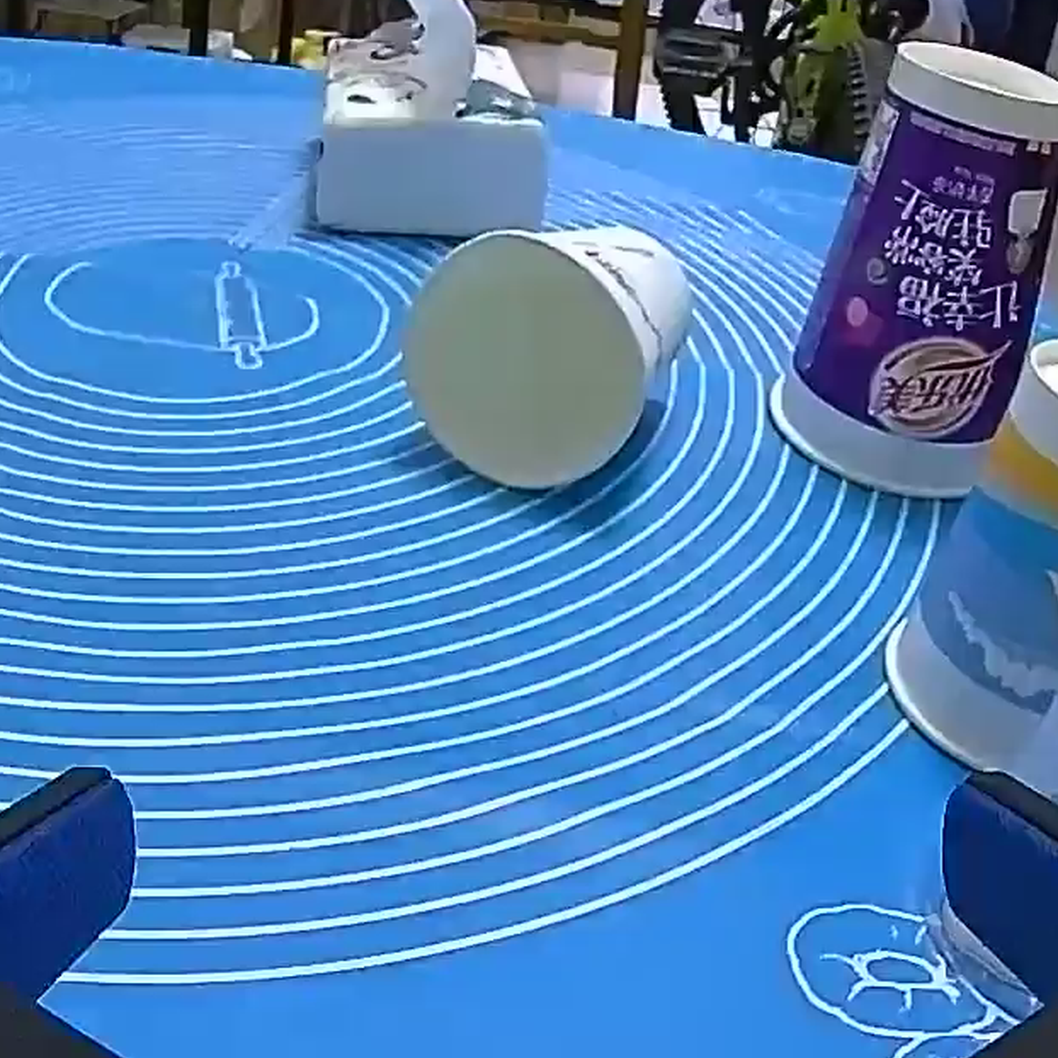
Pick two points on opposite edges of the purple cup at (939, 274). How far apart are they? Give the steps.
Real size: about 6.1 cm
Endpoints: (836, 236), (1034, 309)
Size in pixels = sqrt((1034 - 836)^2 + (309 - 236)^2) = 211 px
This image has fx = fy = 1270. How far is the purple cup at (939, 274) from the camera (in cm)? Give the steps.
Distance = focal length * real size / size in pixels = 1270 * 6.1 / 211 = 36.7 cm
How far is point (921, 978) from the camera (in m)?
0.211
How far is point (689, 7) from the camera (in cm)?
173.3
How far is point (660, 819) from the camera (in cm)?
23.9
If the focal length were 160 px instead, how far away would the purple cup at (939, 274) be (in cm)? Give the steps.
Distance = focal length * real size / size in pixels = 160 * 6.1 / 211 = 4.6 cm
